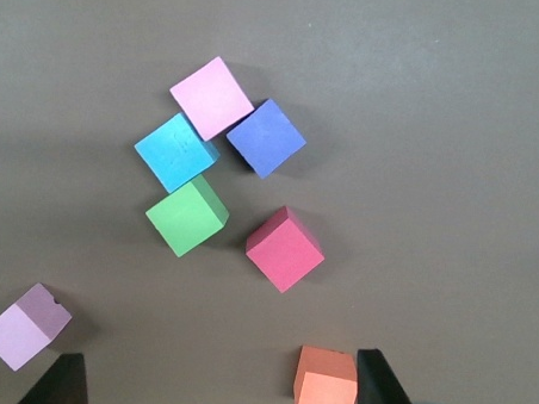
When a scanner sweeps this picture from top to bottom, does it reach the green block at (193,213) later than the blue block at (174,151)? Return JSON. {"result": "yes"}
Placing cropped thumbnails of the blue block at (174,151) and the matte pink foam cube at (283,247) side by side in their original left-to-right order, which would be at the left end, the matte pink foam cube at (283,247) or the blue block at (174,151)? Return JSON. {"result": "the blue block"}
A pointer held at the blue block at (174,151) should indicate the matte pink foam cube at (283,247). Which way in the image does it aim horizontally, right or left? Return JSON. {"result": "right"}
